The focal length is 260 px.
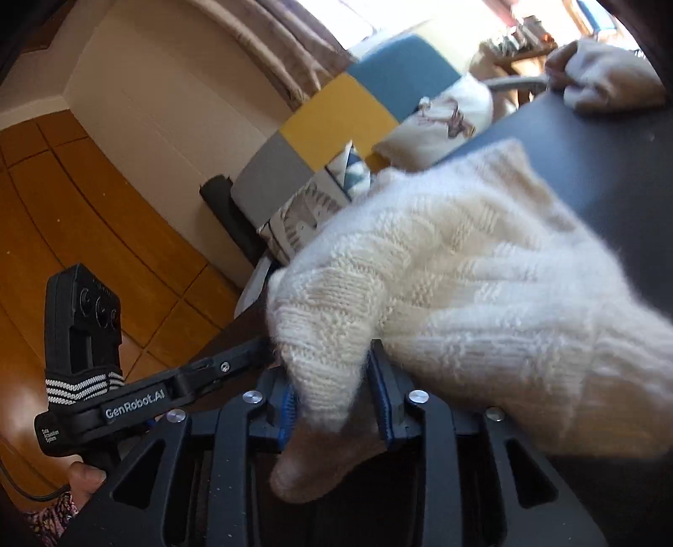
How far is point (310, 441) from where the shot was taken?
97 millimetres

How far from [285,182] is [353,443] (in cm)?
101.5

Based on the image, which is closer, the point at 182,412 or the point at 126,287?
the point at 182,412

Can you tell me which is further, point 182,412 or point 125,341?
point 125,341

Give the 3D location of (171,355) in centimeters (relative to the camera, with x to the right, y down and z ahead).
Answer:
(-70.7, 32.7, 95.3)

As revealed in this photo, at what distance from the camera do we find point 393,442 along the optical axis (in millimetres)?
64

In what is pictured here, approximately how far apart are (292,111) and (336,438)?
131.6 cm

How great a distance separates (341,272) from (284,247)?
86.3 centimetres

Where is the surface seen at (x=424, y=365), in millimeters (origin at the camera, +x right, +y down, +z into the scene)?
(38, 34, 98)

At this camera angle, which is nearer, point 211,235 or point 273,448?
point 273,448

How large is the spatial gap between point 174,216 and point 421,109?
4.656ft

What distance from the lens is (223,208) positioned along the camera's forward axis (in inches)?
44.58

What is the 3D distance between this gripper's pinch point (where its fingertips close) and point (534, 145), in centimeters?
33.4

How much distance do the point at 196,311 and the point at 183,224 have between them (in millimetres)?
551

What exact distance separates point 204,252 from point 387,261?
1568mm

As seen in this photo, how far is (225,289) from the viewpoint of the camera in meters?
1.50

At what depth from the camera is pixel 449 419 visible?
64mm

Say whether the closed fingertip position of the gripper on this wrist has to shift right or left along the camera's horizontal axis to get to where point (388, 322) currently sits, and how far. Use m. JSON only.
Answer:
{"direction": "right", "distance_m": 0.025}

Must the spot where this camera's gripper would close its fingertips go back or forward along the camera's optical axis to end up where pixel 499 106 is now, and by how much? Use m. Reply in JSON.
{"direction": "forward", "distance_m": 0.457}

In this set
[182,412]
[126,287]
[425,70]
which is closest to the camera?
[182,412]

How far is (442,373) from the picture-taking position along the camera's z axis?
0.09 m

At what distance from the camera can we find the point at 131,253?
3.364 feet

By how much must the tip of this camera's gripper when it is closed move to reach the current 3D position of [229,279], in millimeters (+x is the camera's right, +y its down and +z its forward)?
(-639, -48, 1413)

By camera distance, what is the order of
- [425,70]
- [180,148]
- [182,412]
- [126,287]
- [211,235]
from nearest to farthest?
[182,412] → [425,70] → [126,287] → [180,148] → [211,235]

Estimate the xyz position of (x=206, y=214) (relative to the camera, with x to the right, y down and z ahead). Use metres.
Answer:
(-0.715, -0.379, 1.324)

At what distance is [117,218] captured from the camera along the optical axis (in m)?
1.03

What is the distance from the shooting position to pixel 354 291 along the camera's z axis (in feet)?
0.36
